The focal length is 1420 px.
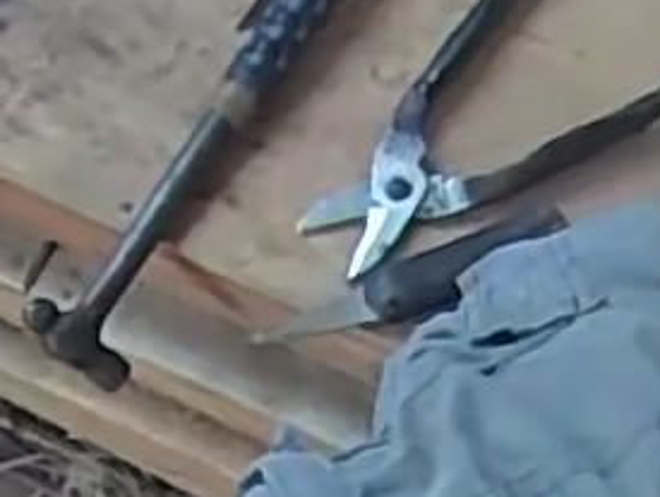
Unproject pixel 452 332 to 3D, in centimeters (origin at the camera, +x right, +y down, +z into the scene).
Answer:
(4.7, 3.2, 54.7)

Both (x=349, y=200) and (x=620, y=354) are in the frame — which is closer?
(x=620, y=354)

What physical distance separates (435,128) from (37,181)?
178 millimetres

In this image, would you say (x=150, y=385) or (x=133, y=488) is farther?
(x=133, y=488)

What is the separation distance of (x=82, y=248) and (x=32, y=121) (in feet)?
0.218

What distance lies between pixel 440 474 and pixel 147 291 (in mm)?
227

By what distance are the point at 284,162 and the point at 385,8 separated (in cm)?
9.6

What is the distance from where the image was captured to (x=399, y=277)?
60.0 cm

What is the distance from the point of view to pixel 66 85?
2.091 ft

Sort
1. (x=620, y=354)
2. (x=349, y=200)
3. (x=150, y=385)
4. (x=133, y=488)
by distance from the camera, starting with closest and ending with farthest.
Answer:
(x=620, y=354) → (x=349, y=200) → (x=150, y=385) → (x=133, y=488)

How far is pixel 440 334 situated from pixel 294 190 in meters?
0.106

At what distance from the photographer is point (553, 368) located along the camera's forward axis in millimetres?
502

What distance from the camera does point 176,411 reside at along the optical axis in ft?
2.331

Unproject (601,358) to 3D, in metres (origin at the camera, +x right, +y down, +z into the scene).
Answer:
(0.094, 0.038, 0.493)

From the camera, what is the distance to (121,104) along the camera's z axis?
63.9cm

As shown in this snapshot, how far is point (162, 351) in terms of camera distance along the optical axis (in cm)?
67.1

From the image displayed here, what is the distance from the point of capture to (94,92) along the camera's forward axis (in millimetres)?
639

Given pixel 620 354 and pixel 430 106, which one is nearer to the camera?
pixel 620 354

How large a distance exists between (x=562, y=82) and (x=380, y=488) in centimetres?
25.9

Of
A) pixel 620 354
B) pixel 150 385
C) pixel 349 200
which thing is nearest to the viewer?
pixel 620 354

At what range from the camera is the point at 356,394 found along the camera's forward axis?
66.3 cm

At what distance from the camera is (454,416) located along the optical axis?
1.582ft

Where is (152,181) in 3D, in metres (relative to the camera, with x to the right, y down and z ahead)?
(-0.078, -0.030, 0.623)
